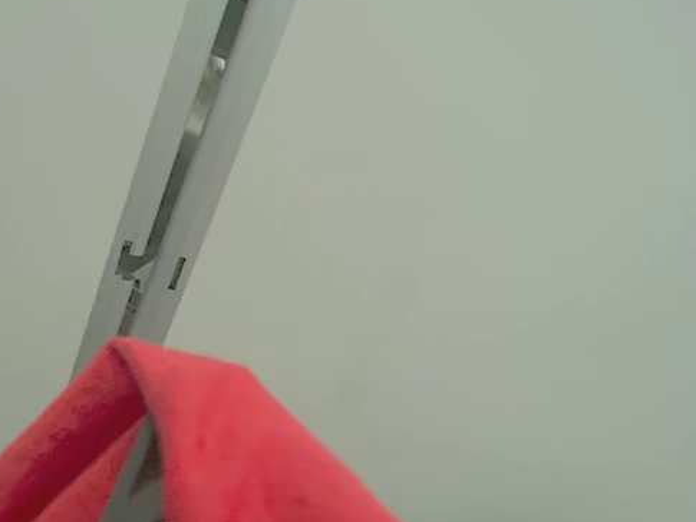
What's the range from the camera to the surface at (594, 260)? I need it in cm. 89.0
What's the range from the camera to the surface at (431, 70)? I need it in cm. 71.4
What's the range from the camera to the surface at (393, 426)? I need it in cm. 86.2
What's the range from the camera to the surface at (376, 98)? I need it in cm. 70.1
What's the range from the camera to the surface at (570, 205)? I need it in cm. 84.5
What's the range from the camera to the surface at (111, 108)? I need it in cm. 59.5
